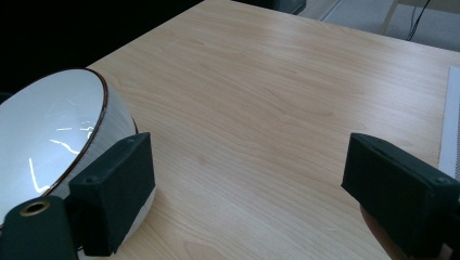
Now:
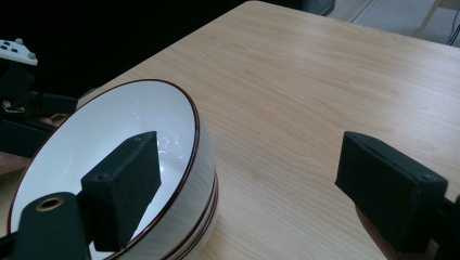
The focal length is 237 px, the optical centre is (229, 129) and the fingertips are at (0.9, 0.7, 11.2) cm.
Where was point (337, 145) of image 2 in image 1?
[281, 130]
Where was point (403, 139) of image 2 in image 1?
[339, 121]
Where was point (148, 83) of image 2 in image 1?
[75, 73]
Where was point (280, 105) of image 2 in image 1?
[230, 95]
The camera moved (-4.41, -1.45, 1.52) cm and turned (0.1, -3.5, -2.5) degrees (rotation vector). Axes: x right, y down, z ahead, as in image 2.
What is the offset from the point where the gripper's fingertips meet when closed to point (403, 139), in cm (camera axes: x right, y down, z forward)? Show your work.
In image 1: (339, 121)
Lens distortion: small
Corrected for the turn = (339, 121) rotated by (-0.1, 3.5, 2.5) degrees = (357, 126)
Parallax in x = 357 - 403 = -46 px
Pixels from centre = 357 - 229 = 128 px
Depth = (focal length * move right - pixels from centre * move ahead) / parallax = (237 * (-4.41) - 128 * 1.52) / (-46) = (-1045.17 - 194.56) / (-46) = -1239.73 / (-46) = 27.0 cm
Right of the camera: about 20.0 cm
Down from the camera: about 1.1 cm
From the fingertips = (right, down, depth) - fingertips = (20.0, 1.1, 27.0) - (0.9, 0.7, 11.2) = (19.1, 0.4, 15.8) cm
Between the fingers? no
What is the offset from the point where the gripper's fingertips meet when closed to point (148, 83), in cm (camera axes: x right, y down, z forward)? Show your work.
In image 1: (75, 73)
Lens distortion: small
Corrected for the turn = (75, 73) rotated by (-0.1, 3.5, 2.5) degrees = (97, 69)
Parallax in x = 97 - 148 = -51 px
Pixels from centre = 97 - 229 = -132 px
Depth = (focal length * move right - pixels from centre * move ahead) / parallax = (237 * (-4.41) - (-132) * 1.52) / (-51) = (-1045.17 - (-200.64)) / (-51) = -844.53 / (-51) = 16.6 cm
Right of the camera = (x - centre x) * depth / focal length = (148 - 229) * 16.6 / 237 = -5.7 cm
Down from the camera = (y - centre y) * depth / focal length = (83 - 129) * 16.6 / 237 = -3.2 cm
From the fingertips = (right, down, depth) - fingertips = (-5.7, -3.2, 16.6) - (0.9, 0.7, 11.2) = (-6.6, -3.9, 5.4) cm
Between the fingers? no
